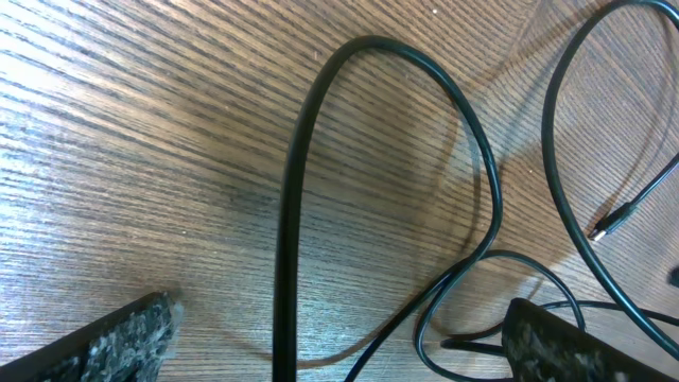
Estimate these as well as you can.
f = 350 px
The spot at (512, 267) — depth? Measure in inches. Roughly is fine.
7 inches.
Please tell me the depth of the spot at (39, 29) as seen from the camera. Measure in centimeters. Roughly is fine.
7 centimeters.
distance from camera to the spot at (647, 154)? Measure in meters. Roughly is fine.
0.19 meters.
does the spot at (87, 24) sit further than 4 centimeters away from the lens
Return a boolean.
True
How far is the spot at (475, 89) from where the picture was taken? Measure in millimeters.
123 millimeters.
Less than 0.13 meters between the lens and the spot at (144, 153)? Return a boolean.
True
